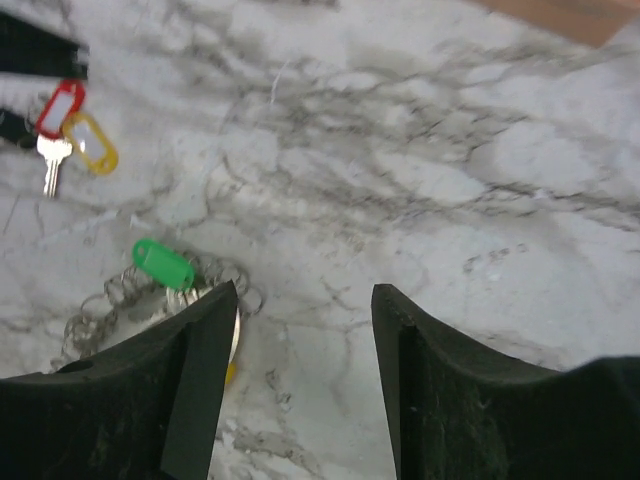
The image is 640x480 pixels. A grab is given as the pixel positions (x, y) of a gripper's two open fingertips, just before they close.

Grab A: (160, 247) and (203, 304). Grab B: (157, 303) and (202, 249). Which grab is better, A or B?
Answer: B

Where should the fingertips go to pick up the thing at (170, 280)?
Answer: [[145, 288], [202, 241]]

